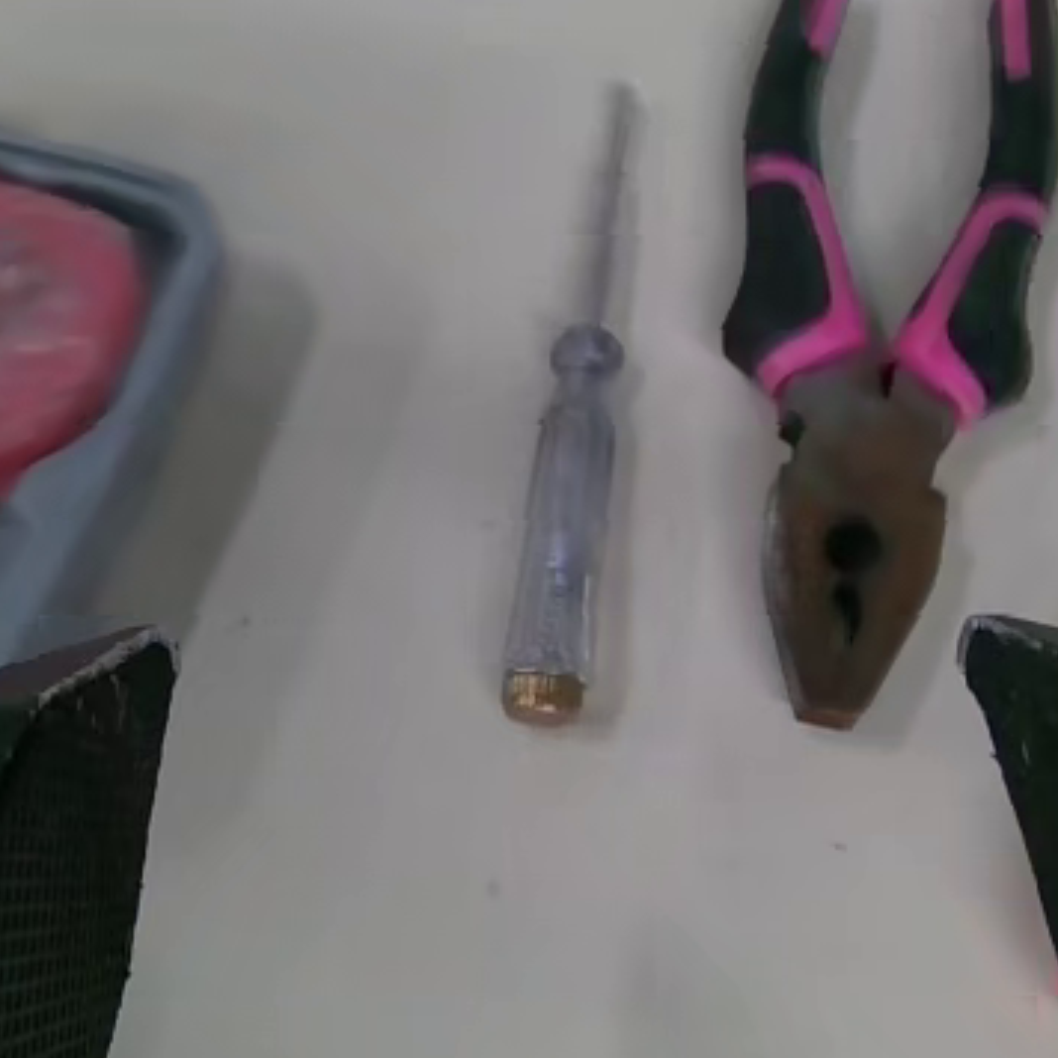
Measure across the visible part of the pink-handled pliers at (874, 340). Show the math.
Actual span ≈ 4.7 cm
Edges: (727, 323), (1028, 358)
Span in pixels = √((1028 - 727)² + (358 - 323)²) = 303 px
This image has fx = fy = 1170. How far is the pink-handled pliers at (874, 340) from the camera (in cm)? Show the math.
Distance from the camera = focal length · actual span / span in pixels = 1170 · 4.7 / 303 = 18.1 cm
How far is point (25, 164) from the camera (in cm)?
20.3
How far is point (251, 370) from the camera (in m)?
0.20
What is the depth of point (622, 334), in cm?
20.0
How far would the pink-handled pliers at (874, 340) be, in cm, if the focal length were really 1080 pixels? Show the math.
Distance from the camera = focal length · actual span / span in pixels = 1080 · 4.7 / 303 = 16.8 cm
